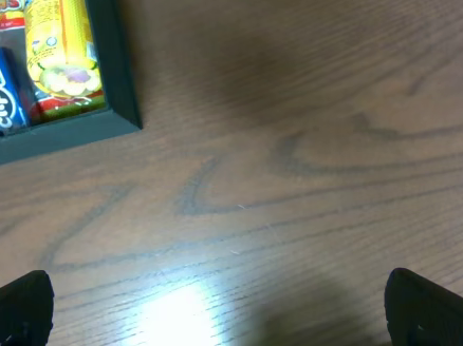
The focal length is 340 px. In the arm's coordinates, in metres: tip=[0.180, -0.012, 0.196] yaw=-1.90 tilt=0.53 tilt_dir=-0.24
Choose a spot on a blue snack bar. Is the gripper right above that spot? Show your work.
Blue snack bar: pixel (0, 109)
Going straight down, the gripper lands at: (227, 233)
Offset right in the picture ≈ -0.181 m
Offset up in the picture ≈ 0.100 m
Picture right, in the arm's axes = (cos(yaw), sin(yaw)) = (cos(-1.90), sin(-1.90)) = (-0.323, -0.946)
Picture up, in the arm's axes = (-sin(yaw), cos(yaw)) = (0.946, -0.323)
Move = offset right × picture right + offset up × picture up = -0.181 × (-0.323, -0.946) + 0.100 × (0.946, -0.323) = (0.153, 0.139) m
Goal = tip + move = (0.180, -0.012) + (0.153, 0.139) = (0.333, 0.127) m
Distance to move = √(0.153² + 0.139²) = 0.207 m
Lined up (within 0.02 m)? 0.207 ≥ 0.02, so no
